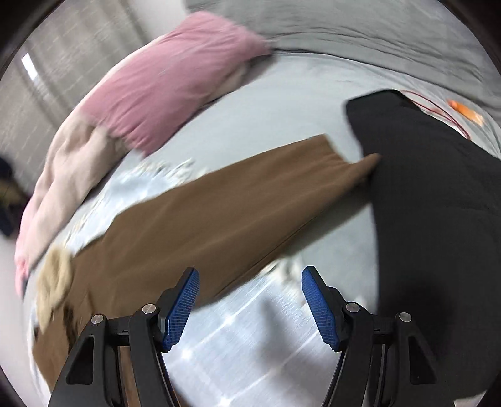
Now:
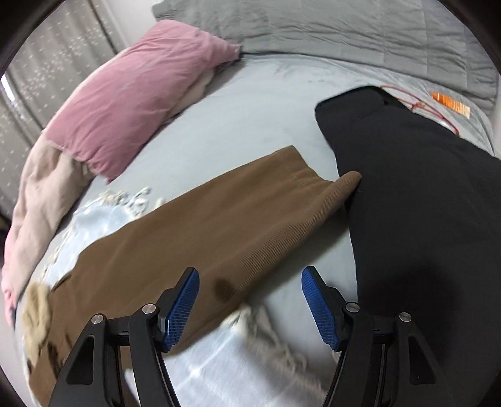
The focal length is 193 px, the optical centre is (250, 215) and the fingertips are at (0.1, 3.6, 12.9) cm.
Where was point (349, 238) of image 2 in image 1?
[372, 209]
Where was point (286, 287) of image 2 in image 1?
[317, 244]
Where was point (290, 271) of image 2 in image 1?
[320, 231]
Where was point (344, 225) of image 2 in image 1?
[367, 197]
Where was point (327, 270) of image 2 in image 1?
[351, 234]
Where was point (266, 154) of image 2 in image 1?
[301, 139]
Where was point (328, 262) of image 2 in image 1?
[352, 228]
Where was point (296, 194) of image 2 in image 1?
[327, 171]
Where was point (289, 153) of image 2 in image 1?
[321, 140]
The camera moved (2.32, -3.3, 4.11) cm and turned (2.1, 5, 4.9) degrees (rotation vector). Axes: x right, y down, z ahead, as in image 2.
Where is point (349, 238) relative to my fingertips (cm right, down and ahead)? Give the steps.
Match in image 1: (372, 209)
Lens distortion: too large to triangulate
Depth: about 15.8 cm
Right of the camera: about 9.1 cm
Down from the camera: about 2.1 cm
Offset = (right, down, depth) - fingertips = (9.1, 2.1, 15.8) - (0.1, 3.6, 12.9) = (9.0, -1.5, 2.9) cm
Is that point where the fingertips would close? no
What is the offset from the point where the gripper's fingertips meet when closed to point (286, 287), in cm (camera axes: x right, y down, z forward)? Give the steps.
Match in image 1: (317, 244)
Lens distortion: too large to triangulate
Depth: about 15.2 cm
Right of the camera: about 3.1 cm
Down from the camera: about 6.1 cm
Offset = (right, down, depth) - fingertips = (3.1, 6.1, 15.2) - (0.1, 3.6, 12.9) = (3.0, 2.5, 2.3) cm
Is that point where the fingertips would close? no
